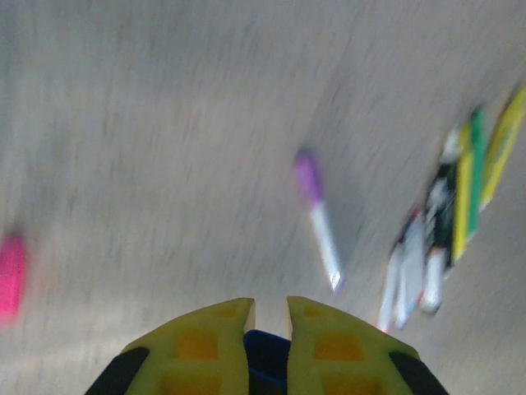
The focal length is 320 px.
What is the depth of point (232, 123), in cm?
18.8
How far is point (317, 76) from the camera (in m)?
0.21
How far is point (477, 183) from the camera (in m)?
0.29
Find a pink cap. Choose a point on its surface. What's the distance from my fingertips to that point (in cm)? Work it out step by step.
Where the fingertips would meet: pixel (267, 314), depth ≈ 9.3 cm
Pink cap: pixel (13, 246), depth ≈ 14.9 cm
Forward = object depth − fingertip depth = 14.9 − 9.3 = 5.6 cm
Right of the fingertips ≈ -11.9 cm
Down from the fingertips ≈ -1.1 cm
Straight-line distance = √(forward² + right² + down²) = √(5.6² + (-11.9)² + (-1.1)²) = 13.2 cm
